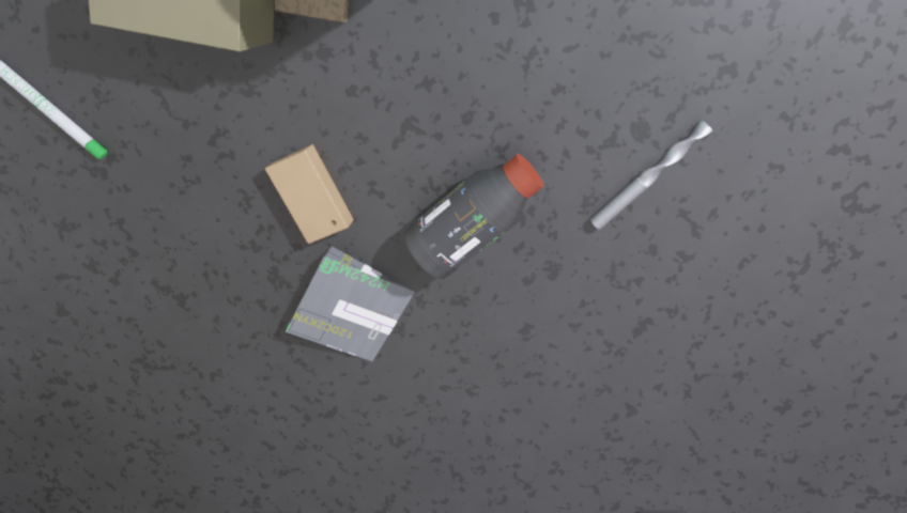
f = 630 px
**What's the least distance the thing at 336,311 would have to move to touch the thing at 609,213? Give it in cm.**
15.7

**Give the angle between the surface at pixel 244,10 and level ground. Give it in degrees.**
89

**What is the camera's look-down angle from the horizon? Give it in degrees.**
64

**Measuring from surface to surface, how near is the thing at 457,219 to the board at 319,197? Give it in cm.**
4.8

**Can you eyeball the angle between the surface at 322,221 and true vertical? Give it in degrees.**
90

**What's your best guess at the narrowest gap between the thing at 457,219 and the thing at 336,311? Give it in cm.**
4.5

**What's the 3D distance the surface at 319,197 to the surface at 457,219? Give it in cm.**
11.5

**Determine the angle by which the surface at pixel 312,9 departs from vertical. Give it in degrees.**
90

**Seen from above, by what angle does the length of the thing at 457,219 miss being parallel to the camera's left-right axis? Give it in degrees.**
42

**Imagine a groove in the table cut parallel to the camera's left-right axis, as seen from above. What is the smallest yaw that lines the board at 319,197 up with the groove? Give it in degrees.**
65

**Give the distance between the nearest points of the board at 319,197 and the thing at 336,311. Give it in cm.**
1.4

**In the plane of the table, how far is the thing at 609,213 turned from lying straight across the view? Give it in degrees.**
48

